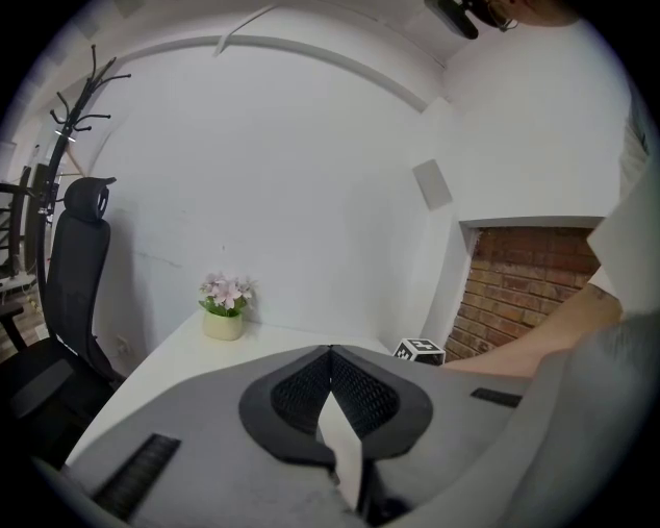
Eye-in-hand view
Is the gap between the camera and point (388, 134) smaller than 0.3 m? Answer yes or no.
no

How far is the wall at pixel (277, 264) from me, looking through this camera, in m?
0.588

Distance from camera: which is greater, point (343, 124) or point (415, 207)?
point (415, 207)

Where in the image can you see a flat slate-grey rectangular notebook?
no flat slate-grey rectangular notebook in this image

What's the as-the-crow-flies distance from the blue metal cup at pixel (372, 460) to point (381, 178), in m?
blue metal cup not found

